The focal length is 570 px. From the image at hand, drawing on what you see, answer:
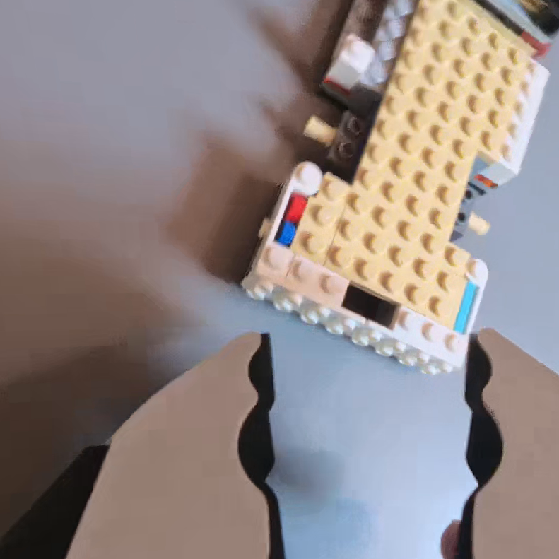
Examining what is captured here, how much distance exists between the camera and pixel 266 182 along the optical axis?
0.17 m

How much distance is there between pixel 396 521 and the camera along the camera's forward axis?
0.16 metres

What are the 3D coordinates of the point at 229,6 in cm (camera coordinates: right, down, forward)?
(-1.1, -7.6, 18.3)

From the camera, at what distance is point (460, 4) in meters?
0.18

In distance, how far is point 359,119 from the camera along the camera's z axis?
17.8 cm

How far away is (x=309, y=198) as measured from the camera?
0.15 meters

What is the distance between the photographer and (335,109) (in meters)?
0.18

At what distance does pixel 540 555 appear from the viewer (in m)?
0.06

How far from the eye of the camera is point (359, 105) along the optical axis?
7.04 inches

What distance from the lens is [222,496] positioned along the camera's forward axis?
0.08m
